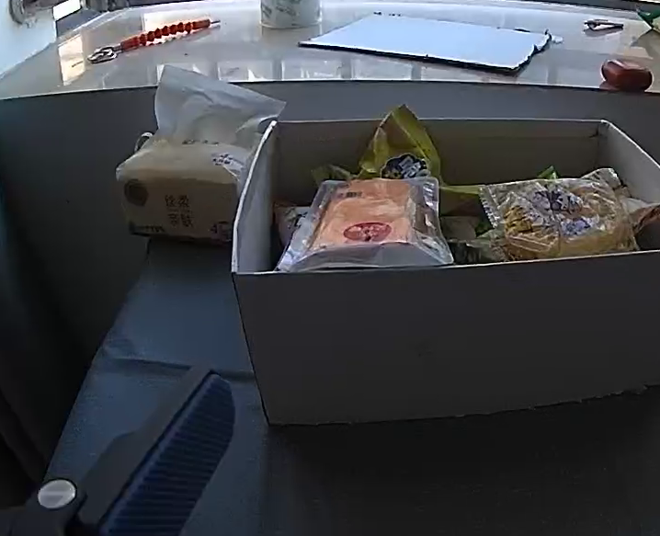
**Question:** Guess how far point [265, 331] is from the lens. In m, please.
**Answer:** Around 0.308 metres

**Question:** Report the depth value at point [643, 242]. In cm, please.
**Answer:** Around 37.5 centimetres

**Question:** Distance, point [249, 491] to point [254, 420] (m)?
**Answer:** Around 0.054 metres

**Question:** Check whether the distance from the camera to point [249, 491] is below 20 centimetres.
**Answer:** No

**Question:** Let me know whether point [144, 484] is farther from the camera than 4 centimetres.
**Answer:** Yes

